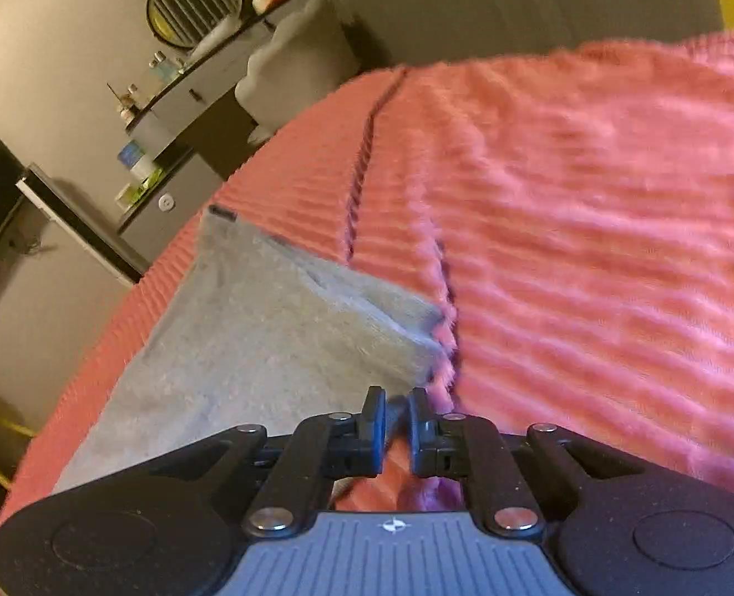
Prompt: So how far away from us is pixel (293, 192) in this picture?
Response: 1.3 feet

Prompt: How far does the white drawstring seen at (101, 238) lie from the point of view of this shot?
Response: I don't see the white drawstring anywhere in the frame.

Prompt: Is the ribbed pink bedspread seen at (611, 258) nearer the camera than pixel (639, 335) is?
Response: no

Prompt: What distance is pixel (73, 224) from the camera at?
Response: 4.3 feet

